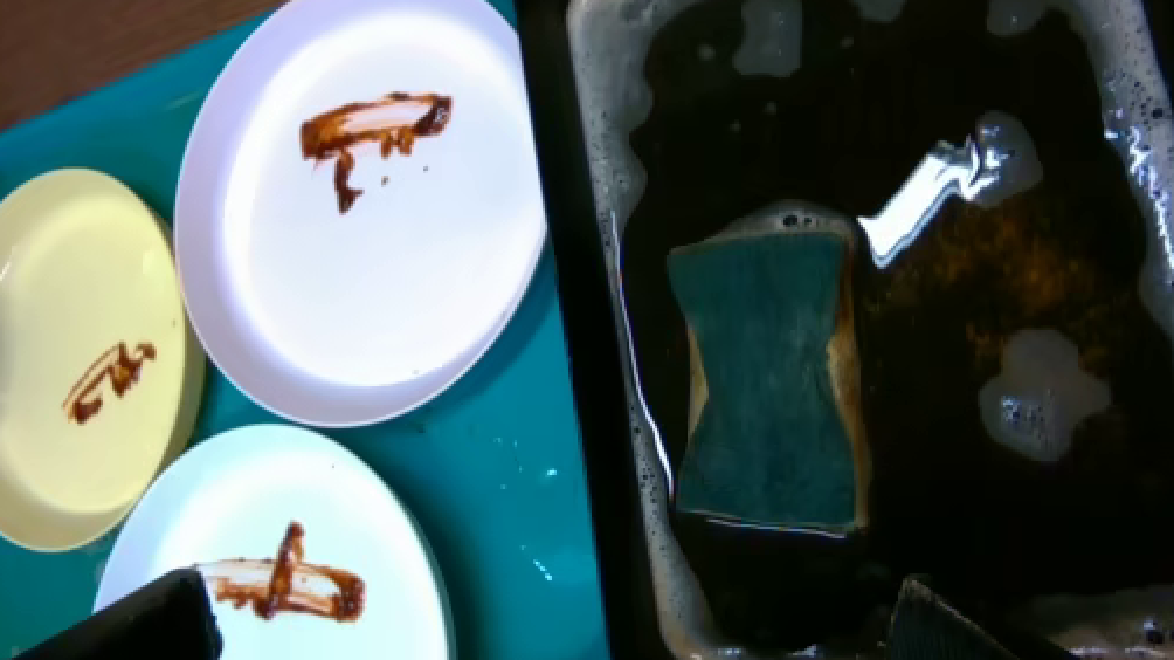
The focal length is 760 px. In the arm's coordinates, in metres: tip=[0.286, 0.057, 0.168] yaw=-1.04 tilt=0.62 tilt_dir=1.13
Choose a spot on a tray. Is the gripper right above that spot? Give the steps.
Tray: at (473, 457)
Where the gripper would land: (729, 484)
Offset right in the image ≈ -0.103 m
Offset up in the image ≈ 0.002 m
Image right, in the arm's axes = (cos(yaw), sin(yaw)) = (cos(-1.04), sin(-1.04)) = (0.506, -0.862)
Image up, in the arm's axes = (-sin(yaw), cos(yaw)) = (0.862, 0.506)
Move = offset right × image right + offset up × image up = -0.103 × (0.506, -0.862) + 0.002 × (0.862, 0.506) = (-0.050, 0.090) m
New position = tip + move = (0.286, 0.057) + (-0.050, 0.090) = (0.236, 0.147) m
Length of the move = √((-0.050)² + 0.090²) = 0.103 m
Lined up (within 0.02 m)? 0.103 ≥ 0.02, so no
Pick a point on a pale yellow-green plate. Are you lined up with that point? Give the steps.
Pale yellow-green plate: at (68, 284)
Where the gripper would land: (729, 484)
Offset right in the image ≈ -0.342 m
Offset up in the image ≈ 0.081 m
Image right, in the arm's axes = (cos(yaw), sin(yaw)) = (cos(-1.04), sin(-1.04)) = (0.506, -0.862)
Image up, in the arm's axes = (-sin(yaw), cos(yaw)) = (0.862, 0.506)
Move = offset right × image right + offset up × image up = -0.342 × (0.506, -0.862) + 0.081 × (0.862, 0.506) = (-0.103, 0.336) m
New position = tip + move = (0.286, 0.057) + (-0.103, 0.336) = (0.183, 0.393) m
Length of the move = √((-0.103)² + 0.336²) = 0.351 m
Lined up (within 0.02 m)? 0.351 ≥ 0.02, so no
